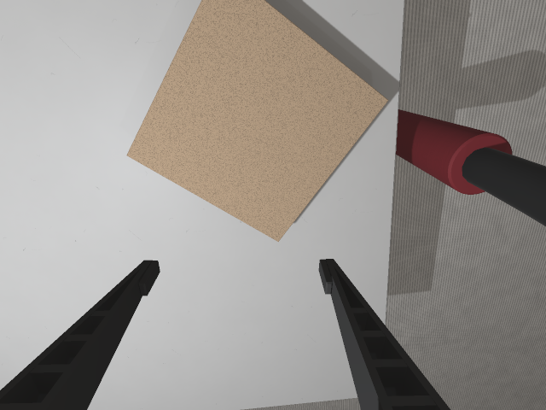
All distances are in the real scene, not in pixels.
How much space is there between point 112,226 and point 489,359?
1.982m

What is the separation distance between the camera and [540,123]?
1073 millimetres

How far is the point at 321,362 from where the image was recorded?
59.4cm

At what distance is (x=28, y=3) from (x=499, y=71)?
126.4cm

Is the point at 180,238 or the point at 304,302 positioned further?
the point at 304,302

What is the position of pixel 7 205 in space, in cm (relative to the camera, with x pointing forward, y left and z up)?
(43.6, 39.7, -0.1)

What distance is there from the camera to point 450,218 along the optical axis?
48.14 inches

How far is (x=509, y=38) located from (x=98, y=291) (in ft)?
4.458

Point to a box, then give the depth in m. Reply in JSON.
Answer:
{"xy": [253, 114], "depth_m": 0.343}

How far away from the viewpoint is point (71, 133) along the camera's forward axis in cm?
39.7

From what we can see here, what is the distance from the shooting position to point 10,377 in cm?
58.5

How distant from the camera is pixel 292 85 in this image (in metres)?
0.332

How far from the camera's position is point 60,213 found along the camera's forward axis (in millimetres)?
444

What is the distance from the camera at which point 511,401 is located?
1.737 m

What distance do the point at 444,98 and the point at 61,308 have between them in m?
1.236

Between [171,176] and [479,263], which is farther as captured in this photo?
[479,263]

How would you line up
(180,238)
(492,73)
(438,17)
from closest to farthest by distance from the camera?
(180,238) < (438,17) < (492,73)

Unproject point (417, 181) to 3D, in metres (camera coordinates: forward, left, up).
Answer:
(1.151, -0.570, 0.092)
